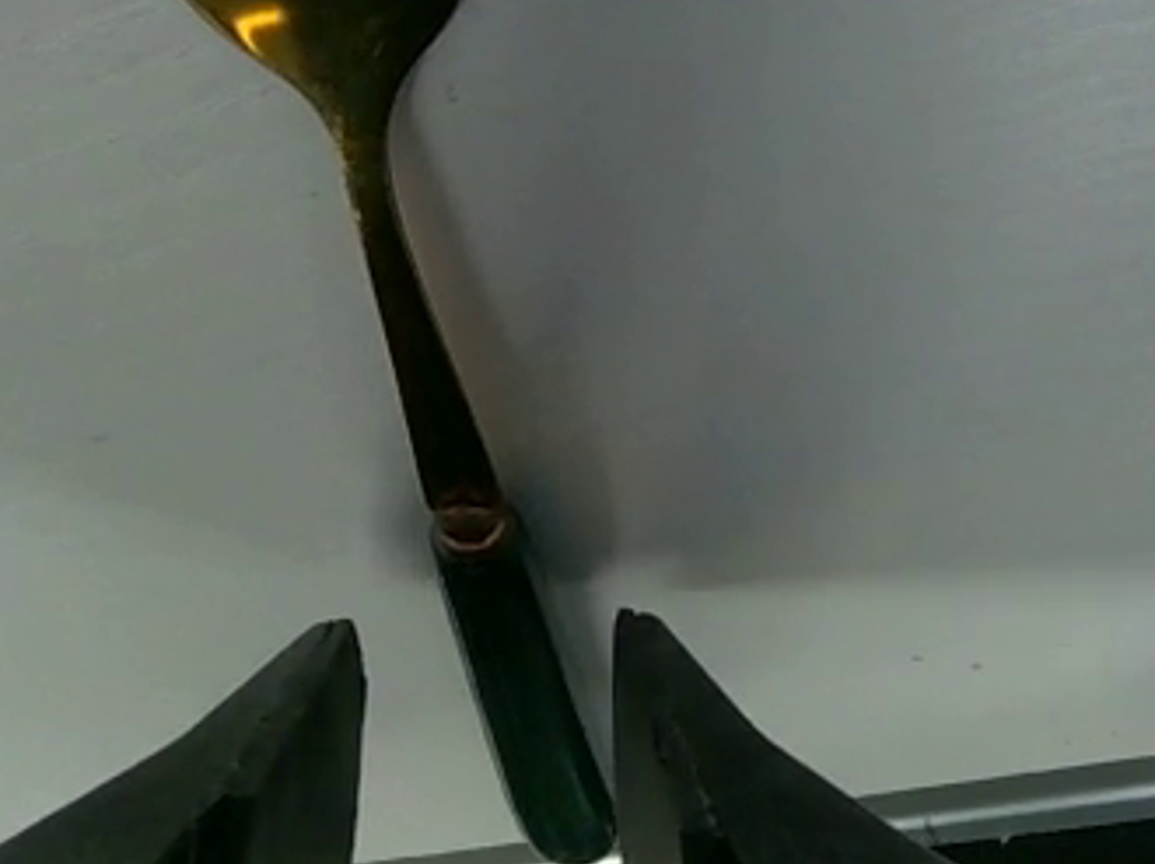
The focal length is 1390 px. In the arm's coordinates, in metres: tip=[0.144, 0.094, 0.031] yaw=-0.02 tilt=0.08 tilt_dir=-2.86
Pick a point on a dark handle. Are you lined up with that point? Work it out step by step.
Dark handle: at (523, 701)
Going straight down, the gripper lands at: (491, 600)
Error right in the image ≈ 0.003 m
Error up in the image ≈ -0.018 m
Image right, in the arm's axes = (cos(yaw), sin(yaw)) = (cos(-0.02), sin(-0.02)) = (1.000, -0.020)
Image up, in the arm's axes = (-sin(yaw), cos(yaw)) = (0.020, 1.000)
Move = error right × image right + error up × image up = 0.003 × (1.000, -0.020) + (-0.018) × (0.020, 1.000) = (0.003, -0.018) m
Goal = tip + move = (0.144, 0.094) + (0.003, -0.018) = (0.147, 0.076) m
Distance to move = √(0.003² + (-0.018)²) = 0.018 m
Lined up (within 0.02 m)? 0.018 < 0.02, so yes
